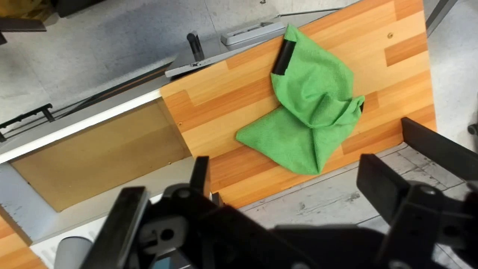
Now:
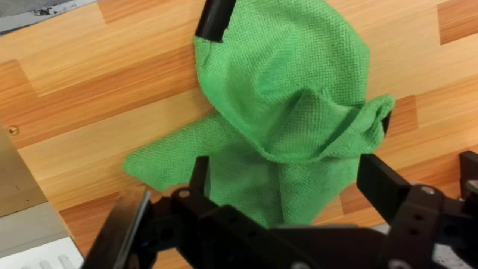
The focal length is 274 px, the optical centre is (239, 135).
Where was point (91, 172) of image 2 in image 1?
[216, 142]
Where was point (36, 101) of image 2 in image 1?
[193, 109]
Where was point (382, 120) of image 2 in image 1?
[360, 106]
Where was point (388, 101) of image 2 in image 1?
[362, 98]
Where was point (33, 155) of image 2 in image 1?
[188, 135]
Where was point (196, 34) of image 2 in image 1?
[272, 72]
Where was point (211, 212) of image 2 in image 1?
on the gripper
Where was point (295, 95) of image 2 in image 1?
[319, 97]
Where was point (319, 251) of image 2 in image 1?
on the gripper
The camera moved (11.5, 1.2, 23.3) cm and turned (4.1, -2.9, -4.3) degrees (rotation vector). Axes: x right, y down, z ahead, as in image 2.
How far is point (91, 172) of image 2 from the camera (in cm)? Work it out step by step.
In image 1: (216, 142)
Lens distortion: small
Without the rotation = (216, 142) rotated by (-4.1, 2.9, 4.3) degrees = (229, 160)
Parallax in x = 229 − 91 = 138 px
Pixels from centre = 229 − 239 = -10 px
Depth = (focal length × move right − pixels from centre × move ahead) / parallax = (274 × 11.5 − (-10) × 23.3) / 138 = (3151 − (-233)) / 138 = 3384 / 138 = 24.5 cm
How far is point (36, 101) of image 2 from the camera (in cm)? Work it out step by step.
In image 1: (193, 109)
Lens distortion: small
Without the rotation = (193, 109) rotated by (-4.1, 2.9, 4.3) degrees = (209, 126)
Parallax in x = 209 − 36 = 173 px
Pixels from centre = 209 − 239 = -30 px
Depth = (focal length × move right − pixels from centre × move ahead) / parallax = (274 × 11.5 − (-30) × 23.3) / 173 = (3151 − (-699)) / 173 = 3850 / 173 = 22.3 cm
